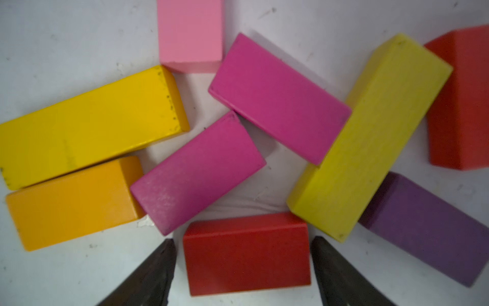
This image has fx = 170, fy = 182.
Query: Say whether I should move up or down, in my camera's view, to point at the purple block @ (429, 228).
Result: Up
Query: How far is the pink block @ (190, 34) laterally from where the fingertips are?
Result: Left 2 cm
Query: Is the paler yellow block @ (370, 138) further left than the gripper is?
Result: No
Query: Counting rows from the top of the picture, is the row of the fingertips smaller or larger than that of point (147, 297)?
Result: Smaller
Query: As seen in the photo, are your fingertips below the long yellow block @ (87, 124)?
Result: Yes
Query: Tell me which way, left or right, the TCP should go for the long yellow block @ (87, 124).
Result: Left
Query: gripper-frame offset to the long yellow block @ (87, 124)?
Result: Left 7 cm / up 6 cm / forward 1 cm
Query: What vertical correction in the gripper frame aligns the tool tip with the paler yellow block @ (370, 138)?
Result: Up 6 cm
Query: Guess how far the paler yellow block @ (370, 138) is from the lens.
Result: 8 cm
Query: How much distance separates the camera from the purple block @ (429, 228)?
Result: 8 cm
